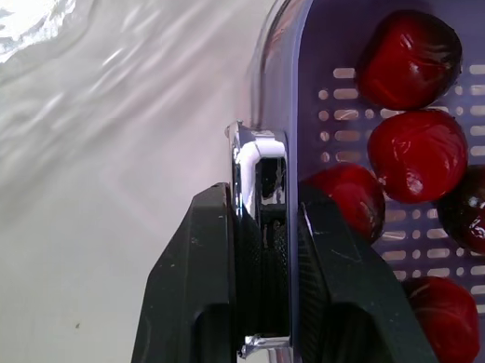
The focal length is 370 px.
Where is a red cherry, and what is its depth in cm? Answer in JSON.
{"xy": [417, 148], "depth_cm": 11.9}
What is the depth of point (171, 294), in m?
0.061
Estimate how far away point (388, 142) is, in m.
0.124
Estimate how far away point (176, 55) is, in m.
0.159
